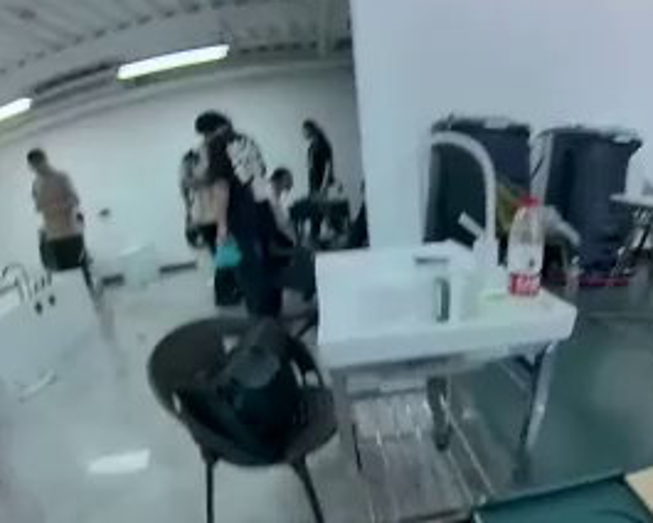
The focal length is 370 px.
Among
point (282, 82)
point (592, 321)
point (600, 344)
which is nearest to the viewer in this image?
point (600, 344)

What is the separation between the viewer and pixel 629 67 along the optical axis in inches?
92.96

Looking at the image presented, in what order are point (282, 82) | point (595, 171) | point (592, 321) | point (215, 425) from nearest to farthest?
1. point (215, 425)
2. point (592, 321)
3. point (595, 171)
4. point (282, 82)

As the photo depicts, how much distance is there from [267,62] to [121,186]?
240.1 centimetres

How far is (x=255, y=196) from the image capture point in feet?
8.13

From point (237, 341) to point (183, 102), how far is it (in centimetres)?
456.4

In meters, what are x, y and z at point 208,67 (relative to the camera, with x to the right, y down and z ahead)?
(-1.452, -2.394, 4.589)

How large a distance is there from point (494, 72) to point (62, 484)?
3.19m

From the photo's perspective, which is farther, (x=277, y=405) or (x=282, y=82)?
(x=282, y=82)

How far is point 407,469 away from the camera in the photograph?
1.19 m

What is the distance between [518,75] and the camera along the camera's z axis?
7.274 ft

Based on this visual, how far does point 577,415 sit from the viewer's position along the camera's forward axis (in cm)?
97.1

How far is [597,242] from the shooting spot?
6.812ft

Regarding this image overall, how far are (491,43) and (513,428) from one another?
7.452 ft

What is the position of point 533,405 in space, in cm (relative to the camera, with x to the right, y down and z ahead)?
(42.1, 27.7, 64.2)

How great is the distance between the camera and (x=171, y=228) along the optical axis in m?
5.08

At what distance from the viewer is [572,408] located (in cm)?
101.6

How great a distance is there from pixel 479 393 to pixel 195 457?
47.78 inches

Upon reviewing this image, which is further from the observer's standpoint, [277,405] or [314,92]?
[314,92]

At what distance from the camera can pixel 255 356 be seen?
1.04m

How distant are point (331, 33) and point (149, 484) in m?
4.30

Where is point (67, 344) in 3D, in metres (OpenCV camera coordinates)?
(-2.379, 0.612, 3.101)

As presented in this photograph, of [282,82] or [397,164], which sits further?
[282,82]
